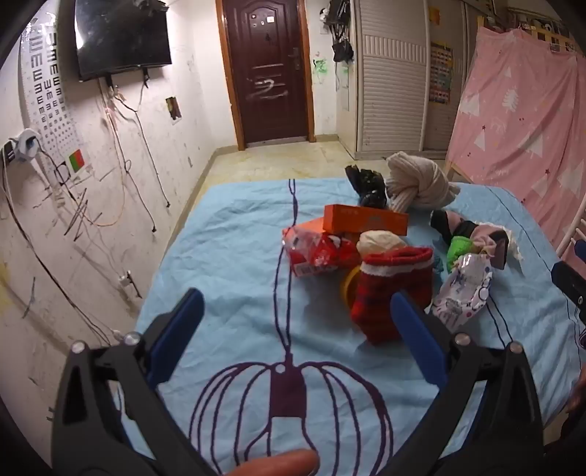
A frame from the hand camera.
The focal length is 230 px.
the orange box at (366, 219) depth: 8.1in
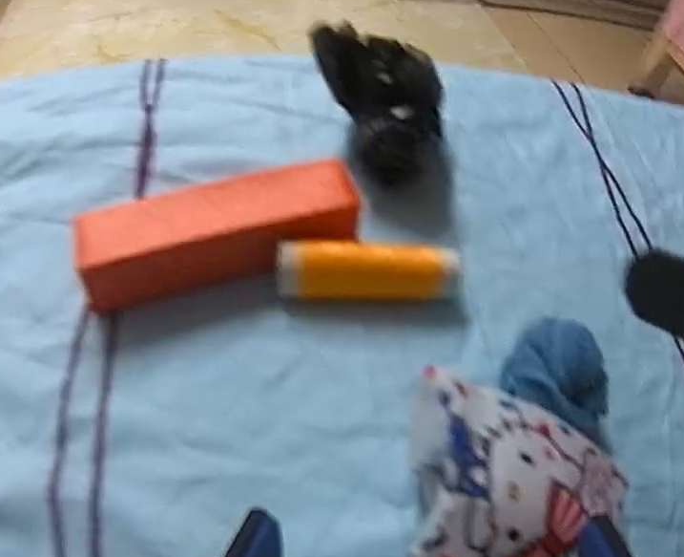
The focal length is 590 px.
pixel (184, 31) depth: 67.7in
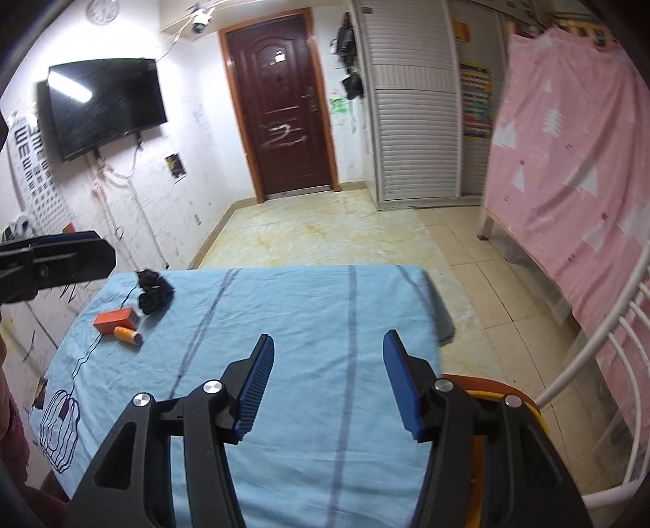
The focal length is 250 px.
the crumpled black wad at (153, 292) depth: 10.8in
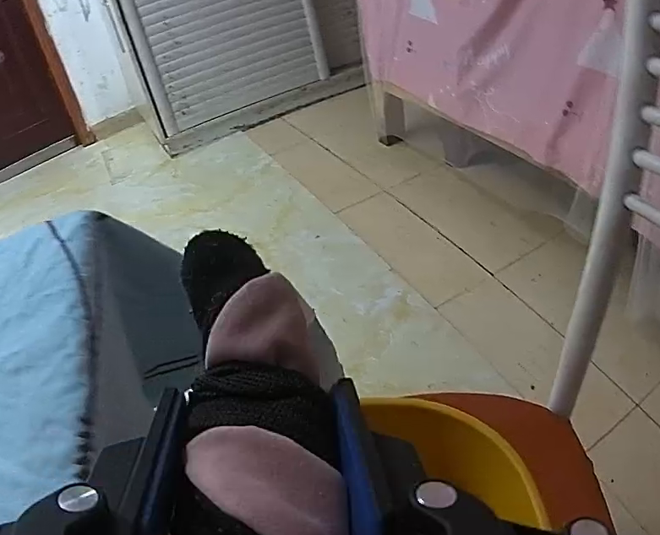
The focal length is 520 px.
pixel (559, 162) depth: 44.5in
